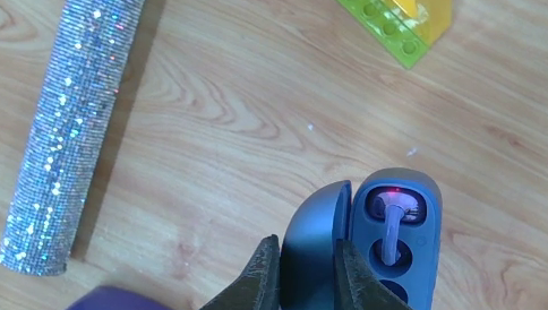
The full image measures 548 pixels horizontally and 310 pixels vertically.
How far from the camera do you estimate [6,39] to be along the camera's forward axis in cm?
33.5

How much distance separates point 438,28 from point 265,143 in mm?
122

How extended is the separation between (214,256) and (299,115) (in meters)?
0.106

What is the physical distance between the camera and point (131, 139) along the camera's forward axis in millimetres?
325

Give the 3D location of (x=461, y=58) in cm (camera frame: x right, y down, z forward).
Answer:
(11.4, -5.8, 29.3)

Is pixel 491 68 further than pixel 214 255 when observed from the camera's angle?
No

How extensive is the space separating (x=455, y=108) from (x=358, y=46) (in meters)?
0.070

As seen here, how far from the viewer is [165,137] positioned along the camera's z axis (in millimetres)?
321

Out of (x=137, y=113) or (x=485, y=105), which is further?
(x=137, y=113)

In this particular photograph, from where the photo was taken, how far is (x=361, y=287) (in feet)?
0.328

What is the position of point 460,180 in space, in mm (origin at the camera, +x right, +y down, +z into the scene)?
(115, 16, 294)

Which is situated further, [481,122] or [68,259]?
[68,259]

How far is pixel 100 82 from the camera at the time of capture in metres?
0.293

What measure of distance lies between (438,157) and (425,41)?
70 millimetres

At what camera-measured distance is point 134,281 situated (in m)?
0.326

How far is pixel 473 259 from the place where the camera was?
0.963 feet

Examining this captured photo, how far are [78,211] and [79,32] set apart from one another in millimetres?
106

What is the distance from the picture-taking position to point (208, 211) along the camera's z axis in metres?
0.318

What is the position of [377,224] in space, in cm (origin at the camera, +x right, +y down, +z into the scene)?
(3.0, 2.0, 14.1)

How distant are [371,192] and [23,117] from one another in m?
0.274

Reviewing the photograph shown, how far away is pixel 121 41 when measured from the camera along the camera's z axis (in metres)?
0.294
